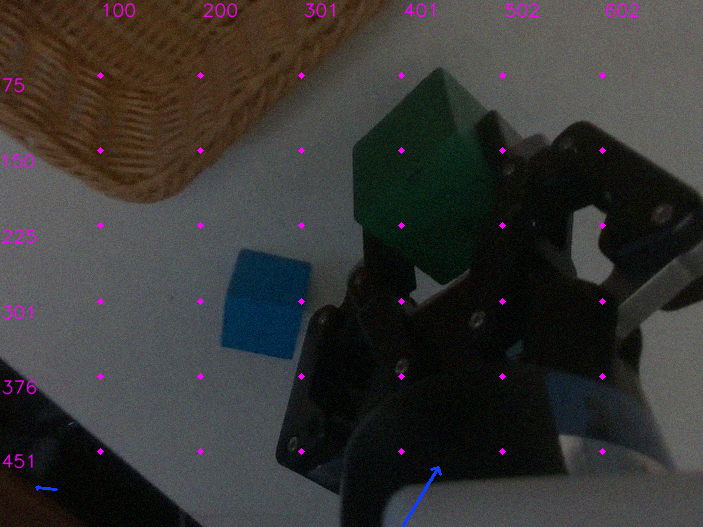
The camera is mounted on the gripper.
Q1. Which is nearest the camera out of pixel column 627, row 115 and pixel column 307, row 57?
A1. pixel column 307, row 57

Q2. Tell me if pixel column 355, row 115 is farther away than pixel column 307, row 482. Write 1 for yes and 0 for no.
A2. 0

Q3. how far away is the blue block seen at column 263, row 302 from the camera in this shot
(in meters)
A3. 0.421 m

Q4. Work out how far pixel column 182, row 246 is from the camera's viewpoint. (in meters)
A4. 0.457 m

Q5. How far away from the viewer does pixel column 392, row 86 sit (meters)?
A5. 0.368 m

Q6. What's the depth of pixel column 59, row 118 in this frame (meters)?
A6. 0.348 m

